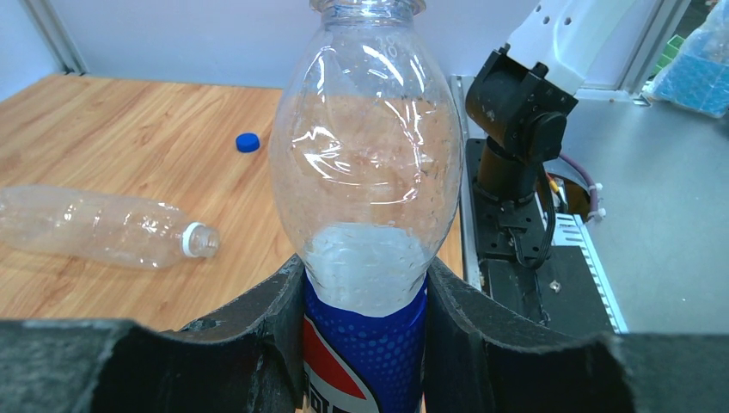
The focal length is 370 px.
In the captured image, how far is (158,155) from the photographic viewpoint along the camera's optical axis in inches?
18.89

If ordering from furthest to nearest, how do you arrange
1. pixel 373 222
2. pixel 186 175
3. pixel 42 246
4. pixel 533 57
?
pixel 186 175 → pixel 42 246 → pixel 533 57 → pixel 373 222

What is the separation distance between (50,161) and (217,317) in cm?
54.6

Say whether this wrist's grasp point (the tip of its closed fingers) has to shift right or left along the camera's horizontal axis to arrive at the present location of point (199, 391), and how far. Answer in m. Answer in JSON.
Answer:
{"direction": "left", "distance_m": 0.022}

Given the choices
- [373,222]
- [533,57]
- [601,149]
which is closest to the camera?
[373,222]

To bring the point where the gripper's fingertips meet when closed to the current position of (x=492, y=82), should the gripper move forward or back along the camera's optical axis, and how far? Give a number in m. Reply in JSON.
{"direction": "forward", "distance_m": 0.189}

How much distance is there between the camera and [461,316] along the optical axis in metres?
0.084

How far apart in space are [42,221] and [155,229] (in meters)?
0.104

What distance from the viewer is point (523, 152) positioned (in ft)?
1.113

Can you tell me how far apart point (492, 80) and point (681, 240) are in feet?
0.851

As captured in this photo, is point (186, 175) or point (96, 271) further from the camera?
point (186, 175)

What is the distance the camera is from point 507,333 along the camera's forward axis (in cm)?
7.1

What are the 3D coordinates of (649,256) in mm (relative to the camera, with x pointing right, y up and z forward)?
(274, -46, 362)

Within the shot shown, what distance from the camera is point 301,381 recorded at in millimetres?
111

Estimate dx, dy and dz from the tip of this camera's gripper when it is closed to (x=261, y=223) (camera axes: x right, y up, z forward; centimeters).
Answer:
(-11.4, 0.3, 24.4)

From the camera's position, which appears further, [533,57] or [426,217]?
[533,57]

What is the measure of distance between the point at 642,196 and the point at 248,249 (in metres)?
0.444

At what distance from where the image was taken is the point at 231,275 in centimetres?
34.3

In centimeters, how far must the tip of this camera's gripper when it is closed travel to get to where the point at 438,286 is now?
4.9

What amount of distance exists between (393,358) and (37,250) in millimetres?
405

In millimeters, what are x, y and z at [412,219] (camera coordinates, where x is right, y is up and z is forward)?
(10, -2, 88)

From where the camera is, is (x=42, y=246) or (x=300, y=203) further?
(x=42, y=246)

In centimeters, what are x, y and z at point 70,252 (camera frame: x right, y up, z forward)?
(-27.6, -3.9, 33.7)

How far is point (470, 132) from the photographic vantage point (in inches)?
20.68

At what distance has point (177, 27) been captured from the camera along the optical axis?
64.6 cm

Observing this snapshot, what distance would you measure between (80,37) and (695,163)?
39.63 inches

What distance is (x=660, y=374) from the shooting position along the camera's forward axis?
3.3 centimetres
